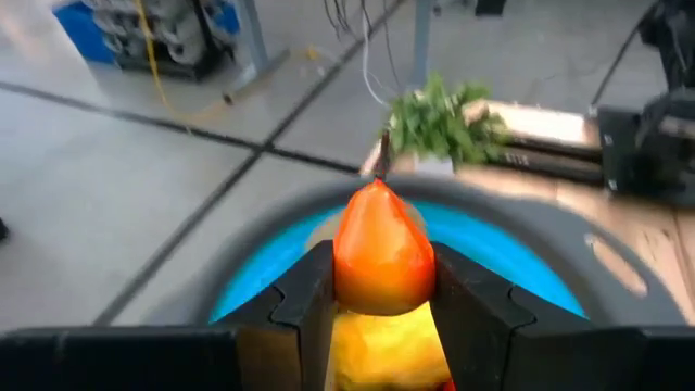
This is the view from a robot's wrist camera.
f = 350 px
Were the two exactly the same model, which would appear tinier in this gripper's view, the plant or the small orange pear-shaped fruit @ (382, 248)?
the plant
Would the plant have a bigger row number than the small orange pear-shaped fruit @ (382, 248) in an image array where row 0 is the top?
no
